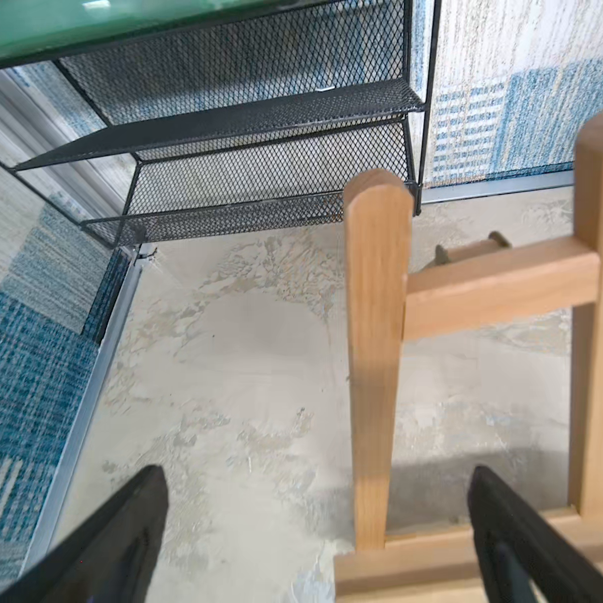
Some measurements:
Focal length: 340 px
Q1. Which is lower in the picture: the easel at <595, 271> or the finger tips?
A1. the finger tips

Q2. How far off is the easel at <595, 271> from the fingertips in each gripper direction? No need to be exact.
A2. 10 centimeters to the right, 4 centimeters up, 4 centimeters forward

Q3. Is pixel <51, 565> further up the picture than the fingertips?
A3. no

